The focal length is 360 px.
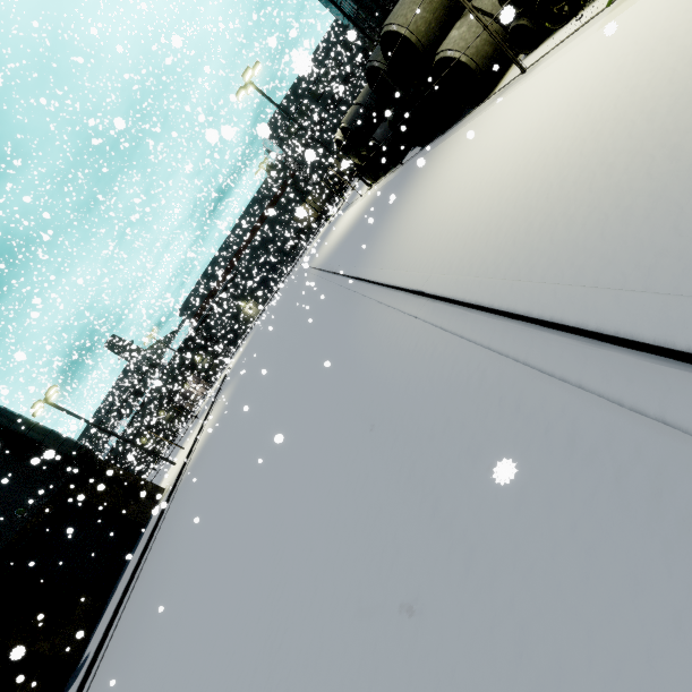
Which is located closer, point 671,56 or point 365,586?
point 365,586

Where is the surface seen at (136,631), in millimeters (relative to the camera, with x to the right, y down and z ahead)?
(-5913, 8065, 10188)

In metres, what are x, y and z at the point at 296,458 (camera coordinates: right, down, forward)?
(-1.01, 2.29, 7.39)

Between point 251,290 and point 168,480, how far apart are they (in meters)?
41.2

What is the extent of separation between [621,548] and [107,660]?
604 inches

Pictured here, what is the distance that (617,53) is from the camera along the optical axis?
5.09 meters

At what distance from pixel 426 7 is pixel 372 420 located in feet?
40.5

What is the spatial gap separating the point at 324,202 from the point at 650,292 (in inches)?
2076

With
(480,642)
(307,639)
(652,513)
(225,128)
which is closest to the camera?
(652,513)

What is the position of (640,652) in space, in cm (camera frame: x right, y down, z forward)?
(145, 151, 176)

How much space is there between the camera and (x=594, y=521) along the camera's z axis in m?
2.25

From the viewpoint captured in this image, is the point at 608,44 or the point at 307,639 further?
the point at 608,44

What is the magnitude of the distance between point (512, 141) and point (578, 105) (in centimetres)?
150

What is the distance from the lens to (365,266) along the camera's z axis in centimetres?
1112

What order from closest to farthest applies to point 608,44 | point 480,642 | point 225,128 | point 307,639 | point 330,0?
point 480,642
point 307,639
point 225,128
point 608,44
point 330,0

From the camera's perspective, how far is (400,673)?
2.77 m

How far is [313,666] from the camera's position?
3.58m

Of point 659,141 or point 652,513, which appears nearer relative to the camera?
point 652,513

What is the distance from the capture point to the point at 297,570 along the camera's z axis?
4858 mm

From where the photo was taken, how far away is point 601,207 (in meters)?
3.49

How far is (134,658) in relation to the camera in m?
8.88

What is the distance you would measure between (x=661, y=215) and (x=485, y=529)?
112 inches

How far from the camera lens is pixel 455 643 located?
8.33 feet
